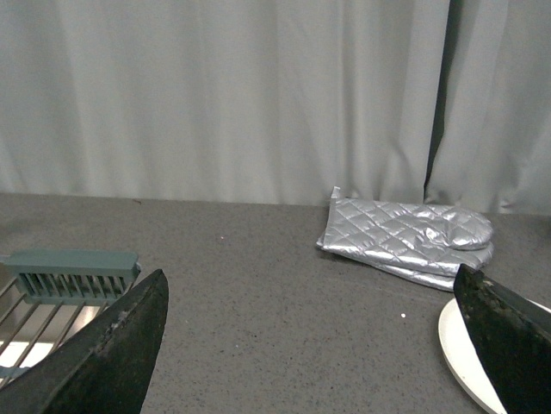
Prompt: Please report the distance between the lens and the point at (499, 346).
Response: around 3.2 inches

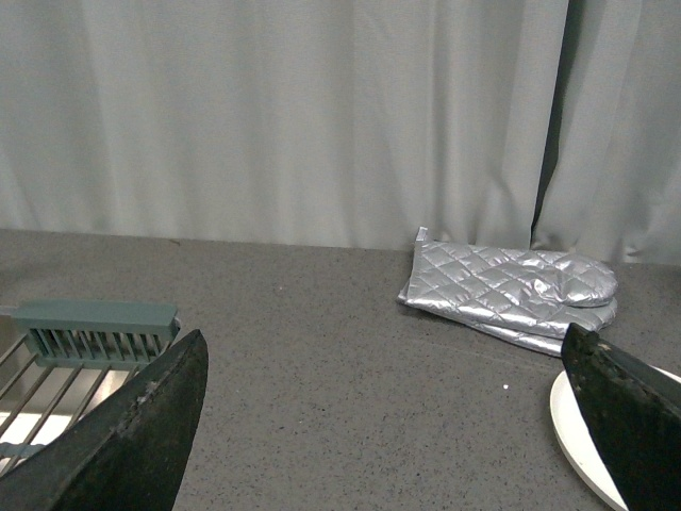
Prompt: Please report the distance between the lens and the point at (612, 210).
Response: around 24.5 inches

